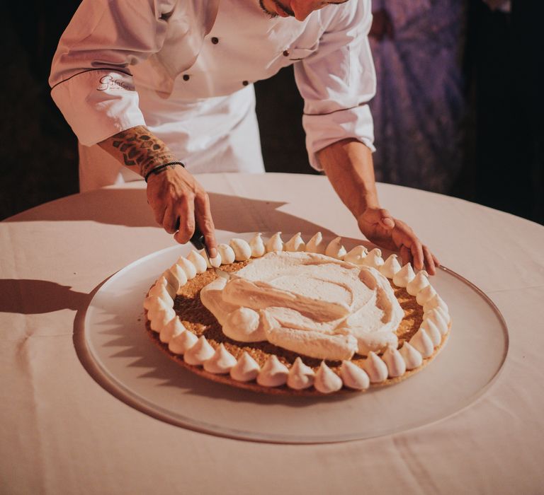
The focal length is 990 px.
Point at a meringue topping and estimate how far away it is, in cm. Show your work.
Position in the image: (308, 305)
Edge pixels: (200, 291), (401, 317)
Span in the image = sqrt((401 - 200)^2 + (317 - 291)^2) = 203 px
Physical span ≈ 30.1 cm
Distance = focal length * physical span / span in the image = 990 * 30.1 / 203 = 146.8 cm
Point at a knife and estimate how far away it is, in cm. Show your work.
Position in the image: (202, 246)
Edge pixels: (193, 233), (227, 280)
Span in the image = sqrt((227 - 193)^2 + (280 - 233)^2) = 58 px
Physical span ≈ 9.3 cm
Distance = focal length * physical span / span in the image = 990 * 9.3 / 58 = 158.7 cm
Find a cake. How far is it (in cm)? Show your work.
Position in the image: (297, 315)
Edge pixels: (144, 307), (450, 324)
Span in the image = sqrt((450 - 144)^2 + (324 - 307)^2) = 306 px
Physical span ≈ 45.0 cm
Distance = focal length * physical span / span in the image = 990 * 45.0 / 306 = 145.6 cm
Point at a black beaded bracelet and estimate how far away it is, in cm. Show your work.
Position in the image: (161, 168)
Edge pixels: (144, 177), (180, 161)
Span in the image = sqrt((180 - 144)^2 + (177 - 161)^2) = 39 px
Physical span ≈ 6.5 cm
Distance = focal length * physical span / span in the image = 990 * 6.5 / 39 = 165.0 cm
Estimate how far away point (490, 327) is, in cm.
149.3
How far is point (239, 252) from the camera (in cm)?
165.4
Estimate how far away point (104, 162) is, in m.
2.047
